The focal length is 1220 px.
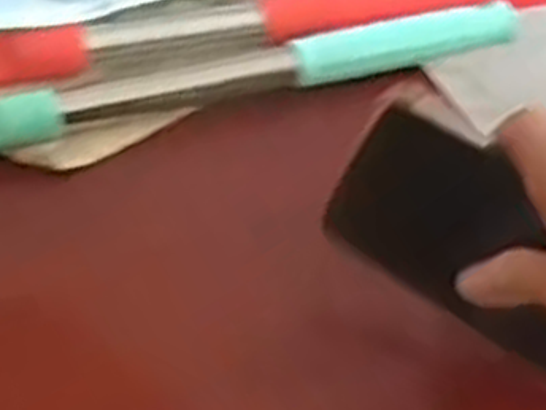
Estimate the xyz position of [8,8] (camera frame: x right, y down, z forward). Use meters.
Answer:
(-0.133, -0.099, 0.609)

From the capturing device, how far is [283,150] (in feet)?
2.036

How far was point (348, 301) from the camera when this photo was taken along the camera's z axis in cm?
56.0

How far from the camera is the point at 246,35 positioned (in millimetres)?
637

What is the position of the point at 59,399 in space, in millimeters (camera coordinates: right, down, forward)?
(-91, 83, 521)

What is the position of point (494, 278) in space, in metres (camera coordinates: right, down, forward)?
(0.090, 0.030, 0.507)

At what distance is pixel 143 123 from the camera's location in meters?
0.620

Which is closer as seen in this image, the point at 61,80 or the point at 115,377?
the point at 115,377

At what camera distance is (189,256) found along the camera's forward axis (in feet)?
1.890

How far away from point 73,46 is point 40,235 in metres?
0.101

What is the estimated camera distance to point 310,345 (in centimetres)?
55.2

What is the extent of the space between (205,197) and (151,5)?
11.4 centimetres

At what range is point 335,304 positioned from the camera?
0.562m

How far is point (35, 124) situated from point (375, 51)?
0.179 m

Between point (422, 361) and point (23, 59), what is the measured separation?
0.244m

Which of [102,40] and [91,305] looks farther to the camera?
[102,40]

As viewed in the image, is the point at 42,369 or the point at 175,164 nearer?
the point at 42,369

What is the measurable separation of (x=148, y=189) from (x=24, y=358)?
0.109 m

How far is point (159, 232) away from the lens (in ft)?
1.909

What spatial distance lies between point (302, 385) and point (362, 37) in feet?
0.631

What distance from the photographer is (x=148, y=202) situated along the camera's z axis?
1.942 ft
